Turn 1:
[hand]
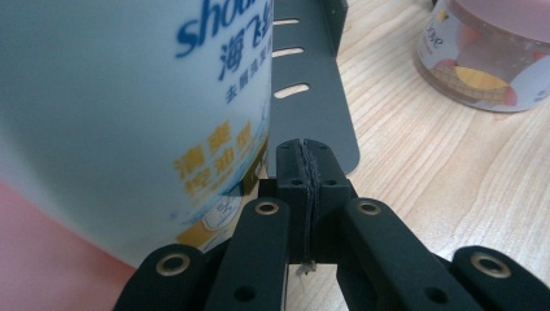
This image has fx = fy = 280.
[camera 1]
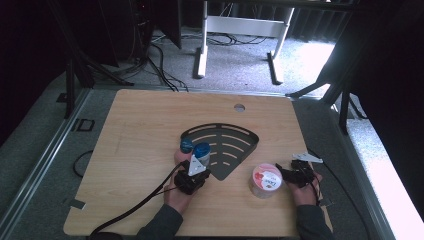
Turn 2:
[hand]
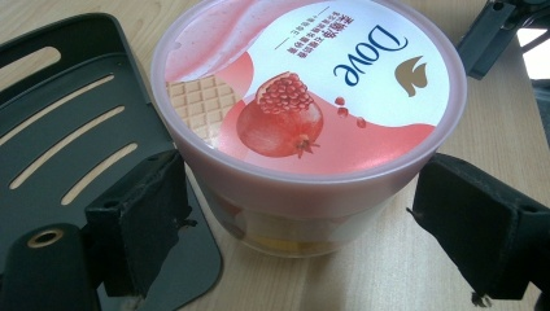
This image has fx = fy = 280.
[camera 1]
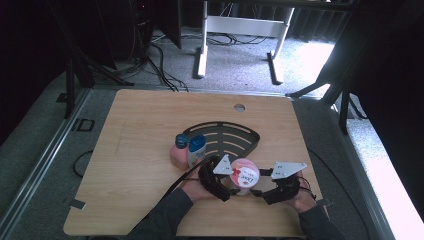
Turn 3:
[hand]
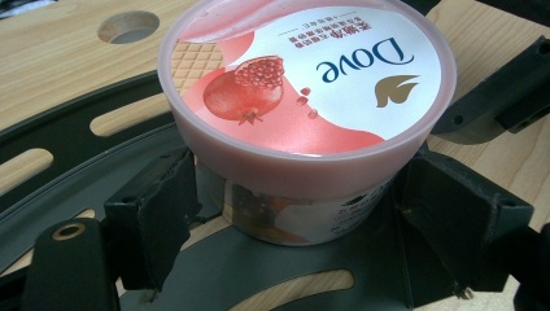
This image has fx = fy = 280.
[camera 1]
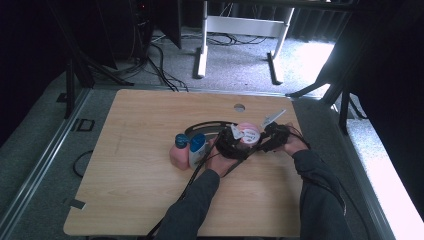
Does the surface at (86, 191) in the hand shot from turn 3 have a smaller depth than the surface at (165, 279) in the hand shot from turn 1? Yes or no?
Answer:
no
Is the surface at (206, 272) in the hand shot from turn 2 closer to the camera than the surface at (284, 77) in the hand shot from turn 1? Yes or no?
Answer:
yes
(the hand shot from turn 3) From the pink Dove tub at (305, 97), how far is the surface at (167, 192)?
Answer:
4.4 centimeters
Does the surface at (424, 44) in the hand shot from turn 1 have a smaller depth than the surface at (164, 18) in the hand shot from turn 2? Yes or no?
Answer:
yes
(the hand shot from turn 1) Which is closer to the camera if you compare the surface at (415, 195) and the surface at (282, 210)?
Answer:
the surface at (282, 210)
